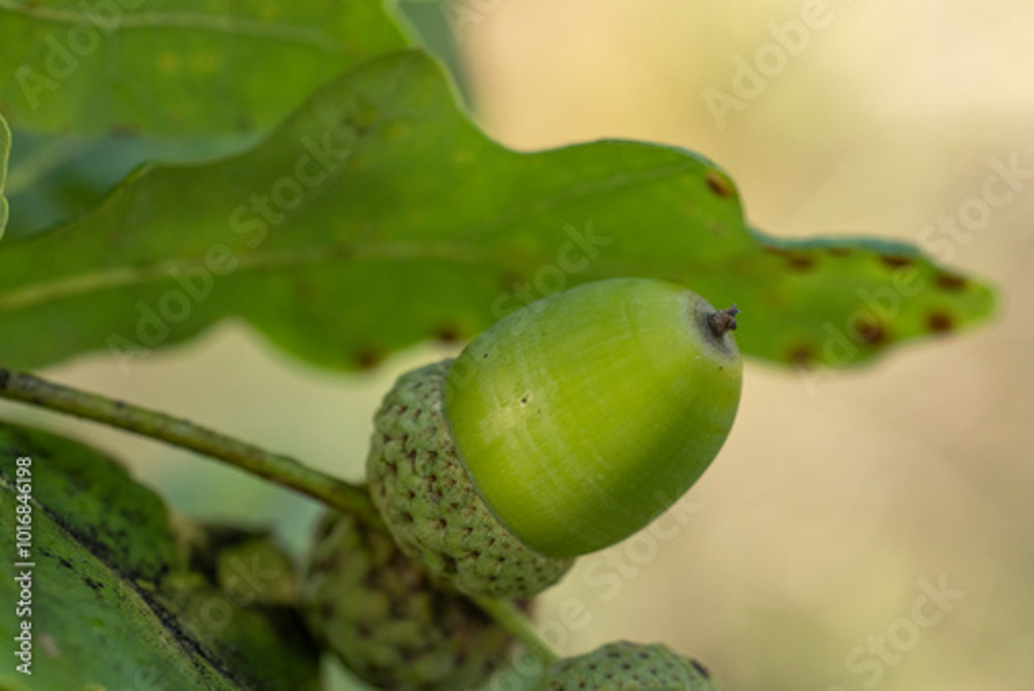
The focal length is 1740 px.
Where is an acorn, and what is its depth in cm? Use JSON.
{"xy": [553, 433], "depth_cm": 12.0}
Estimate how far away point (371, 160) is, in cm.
13.7
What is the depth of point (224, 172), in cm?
13.8
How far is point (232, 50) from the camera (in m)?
0.143
